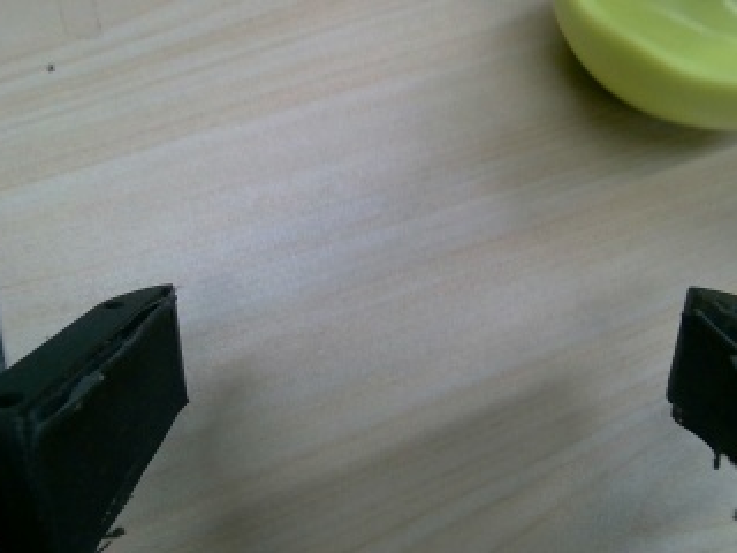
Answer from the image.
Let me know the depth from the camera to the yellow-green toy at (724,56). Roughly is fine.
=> about 87 millimetres
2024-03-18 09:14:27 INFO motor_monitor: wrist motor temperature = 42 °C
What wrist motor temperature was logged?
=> The logged wrist motor temperature was 42 °C.
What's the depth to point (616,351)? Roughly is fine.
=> about 113 millimetres
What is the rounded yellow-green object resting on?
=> A pale wood-grain surface
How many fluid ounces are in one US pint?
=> 16 US fluid ounces
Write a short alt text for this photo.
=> Two black gripper fingers over a pale wood-grain surface, with part of a rounded yellow-green object at the top right.
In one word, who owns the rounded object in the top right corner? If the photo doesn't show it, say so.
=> Unknown
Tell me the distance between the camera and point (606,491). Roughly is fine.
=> about 104 millimetres
